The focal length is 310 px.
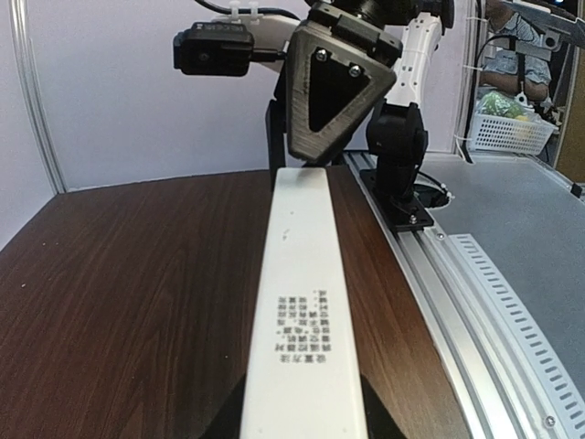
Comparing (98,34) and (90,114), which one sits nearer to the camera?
(98,34)

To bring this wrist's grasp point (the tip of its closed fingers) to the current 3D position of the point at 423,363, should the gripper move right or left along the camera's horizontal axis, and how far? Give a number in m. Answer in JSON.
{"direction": "right", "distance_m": 0.110}

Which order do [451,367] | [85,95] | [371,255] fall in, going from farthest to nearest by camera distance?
[85,95] > [371,255] > [451,367]

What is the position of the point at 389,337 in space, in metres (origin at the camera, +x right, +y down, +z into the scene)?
(0.085, 0.103, 0.274)

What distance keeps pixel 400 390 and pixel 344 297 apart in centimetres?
18.6

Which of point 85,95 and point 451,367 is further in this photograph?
point 85,95

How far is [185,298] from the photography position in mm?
323

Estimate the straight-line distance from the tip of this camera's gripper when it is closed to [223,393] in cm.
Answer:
17.3

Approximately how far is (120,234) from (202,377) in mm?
304

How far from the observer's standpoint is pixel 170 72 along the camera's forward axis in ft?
1.787

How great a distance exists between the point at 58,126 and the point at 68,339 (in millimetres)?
585

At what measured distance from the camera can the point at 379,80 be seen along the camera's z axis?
0.159m

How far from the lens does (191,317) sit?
299mm

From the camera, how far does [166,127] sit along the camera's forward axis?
0.607 metres

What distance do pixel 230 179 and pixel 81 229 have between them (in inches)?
11.84

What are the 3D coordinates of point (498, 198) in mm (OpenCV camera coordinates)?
(368, -57, 490)

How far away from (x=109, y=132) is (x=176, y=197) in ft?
0.916

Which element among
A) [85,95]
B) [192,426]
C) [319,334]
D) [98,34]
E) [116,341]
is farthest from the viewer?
[85,95]

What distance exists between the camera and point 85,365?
23.8 cm

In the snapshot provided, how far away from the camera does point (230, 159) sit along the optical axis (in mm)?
655

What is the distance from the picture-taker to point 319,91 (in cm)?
15.9

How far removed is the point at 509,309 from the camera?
281 millimetres

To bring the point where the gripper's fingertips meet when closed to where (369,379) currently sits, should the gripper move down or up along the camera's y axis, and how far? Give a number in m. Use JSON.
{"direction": "down", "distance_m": 0.075}

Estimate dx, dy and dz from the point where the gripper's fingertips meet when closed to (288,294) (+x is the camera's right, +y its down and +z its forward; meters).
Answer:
(-0.005, -0.032, 0.003)

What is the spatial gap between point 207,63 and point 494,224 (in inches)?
17.74

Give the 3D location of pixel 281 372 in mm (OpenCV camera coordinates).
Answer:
(-5, 37, 72)
